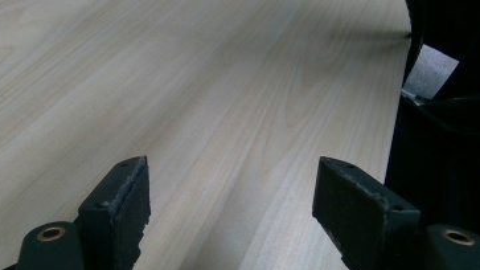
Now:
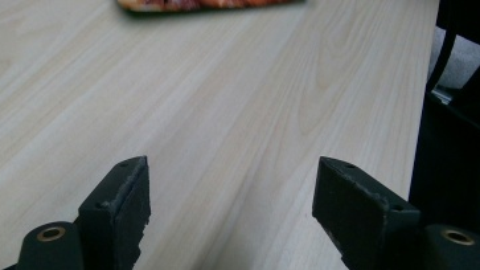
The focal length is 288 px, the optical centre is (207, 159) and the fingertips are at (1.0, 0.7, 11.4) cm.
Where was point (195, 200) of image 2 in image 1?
[189, 181]
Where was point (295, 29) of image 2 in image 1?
[284, 31]
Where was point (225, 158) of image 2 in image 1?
[217, 145]
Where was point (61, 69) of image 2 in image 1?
[62, 57]
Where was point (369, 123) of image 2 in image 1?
[350, 119]
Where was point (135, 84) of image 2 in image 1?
[133, 74]
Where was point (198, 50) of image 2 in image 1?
[193, 45]
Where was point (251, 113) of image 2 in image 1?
[242, 105]
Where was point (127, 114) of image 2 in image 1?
[126, 101]
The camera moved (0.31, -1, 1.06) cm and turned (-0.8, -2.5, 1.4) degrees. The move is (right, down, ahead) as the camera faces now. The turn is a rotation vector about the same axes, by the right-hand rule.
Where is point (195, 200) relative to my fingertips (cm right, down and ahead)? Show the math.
Match in image 1: (189, 181)
Lens distortion: small
Without the rotation = (189, 181) rotated by (0.8, 2.5, -1.4) degrees = (202, 177)
Parallax in y = 177 - 200 = -23 px
Pixels from centre = 177 - 159 = 18 px
Depth = (focal length · move down - pixels from centre · move ahead) / parallax = (288 · (-1) - 18 · 1.06) / (-23) = (-288 - 19.08) / (-23) = -307.08 / (-23) = 13.4 cm
Right of the camera = (x - centre x) · depth / focal length = (195 - 207) · 13.4 / 288 = -0.6 cm
Down from the camera = (y - centre y) · depth / focal length = (200 - 159) · 13.4 / 288 = 1.9 cm
Offset = (right, down, depth) - fingertips = (-0.6, 1.9, 13.4) - (1.0, 0.7, 11.4) = (-1.6, 1.2, 2.0) cm
Between the fingers? no
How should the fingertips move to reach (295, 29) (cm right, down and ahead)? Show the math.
Match in image 1: (284, 31)
Lens distortion: small
Without the rotation = (284, 31) rotated by (0.8, 2.5, -1.4) degrees = (295, 22)
Parallax in y = 22 - 29 = -7 px, too small to triangulate
Depth by eye ≈ 21.9 cm
Right of the camera = (x - centre x) · depth / focal length = (295 - 207) · 21.9 / 288 = 6.7 cm
Down from the camera = (y - centre y) · depth / focal length = (29 - 159) · 21.9 / 288 = -9.9 cm
Offset = (right, down, depth) - fingertips = (6.7, -9.9, 21.9) - (1.0, 0.7, 11.4) = (5.7, -10.6, 10.5) cm
Between the fingers? no
